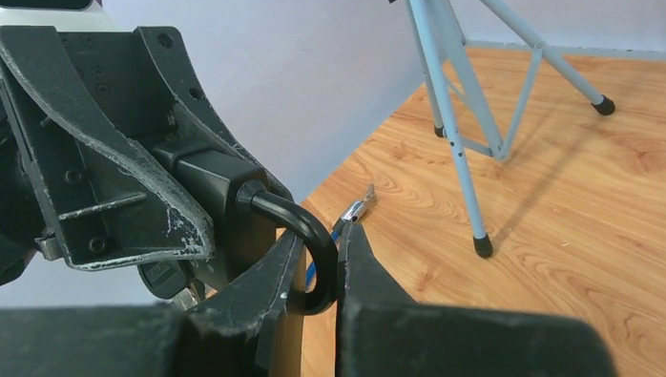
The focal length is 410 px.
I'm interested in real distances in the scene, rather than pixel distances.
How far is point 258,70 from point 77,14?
0.52 metres

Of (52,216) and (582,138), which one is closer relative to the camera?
(52,216)

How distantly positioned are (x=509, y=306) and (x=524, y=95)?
0.792 ft

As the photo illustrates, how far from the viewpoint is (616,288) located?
1.260ft

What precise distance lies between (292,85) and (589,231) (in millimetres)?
514

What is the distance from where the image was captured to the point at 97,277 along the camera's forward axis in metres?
0.70

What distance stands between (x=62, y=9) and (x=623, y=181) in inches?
20.59

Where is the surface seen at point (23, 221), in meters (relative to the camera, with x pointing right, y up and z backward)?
(-0.190, -0.020, -0.249)

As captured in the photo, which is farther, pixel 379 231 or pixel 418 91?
pixel 418 91

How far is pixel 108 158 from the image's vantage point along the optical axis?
6.38 inches

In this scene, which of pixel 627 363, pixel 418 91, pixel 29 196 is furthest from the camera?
pixel 418 91

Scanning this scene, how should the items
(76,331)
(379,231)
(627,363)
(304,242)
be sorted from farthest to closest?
(379,231)
(627,363)
(304,242)
(76,331)

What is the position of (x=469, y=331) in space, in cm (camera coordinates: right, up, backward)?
(1.1, -1.1, -3.2)

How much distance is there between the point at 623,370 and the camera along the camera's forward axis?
341 mm

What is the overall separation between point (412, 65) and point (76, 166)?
769mm

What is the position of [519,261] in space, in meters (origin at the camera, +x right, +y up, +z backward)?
(0.208, -0.080, -0.455)

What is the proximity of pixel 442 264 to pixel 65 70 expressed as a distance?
0.45 meters

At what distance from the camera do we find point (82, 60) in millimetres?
173

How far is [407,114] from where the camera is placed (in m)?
0.77

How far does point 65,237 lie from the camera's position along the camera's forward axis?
162mm

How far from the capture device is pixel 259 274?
0.10 m

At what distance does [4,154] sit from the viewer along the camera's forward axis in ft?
0.77

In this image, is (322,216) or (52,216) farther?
(322,216)
